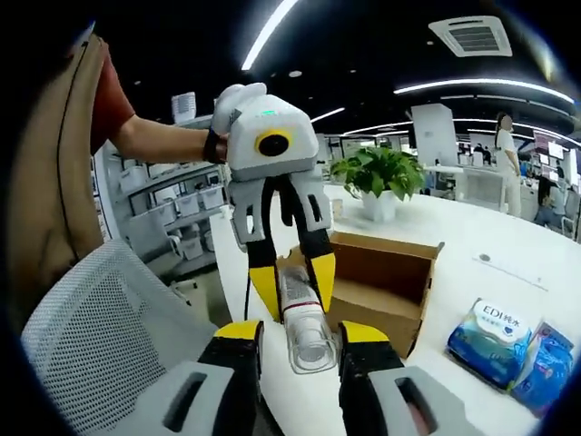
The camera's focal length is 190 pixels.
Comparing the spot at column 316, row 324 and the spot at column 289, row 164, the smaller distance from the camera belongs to the spot at column 316, row 324.
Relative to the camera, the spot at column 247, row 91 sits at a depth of 12 centimetres.
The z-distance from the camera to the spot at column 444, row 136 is 347 centimetres.
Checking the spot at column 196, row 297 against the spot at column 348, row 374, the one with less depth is the spot at column 348, row 374.
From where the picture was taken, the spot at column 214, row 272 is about 225 centimetres away.
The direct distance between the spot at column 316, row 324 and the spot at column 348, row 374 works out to 4 centimetres.
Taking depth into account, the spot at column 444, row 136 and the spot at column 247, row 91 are 560 centimetres apart.
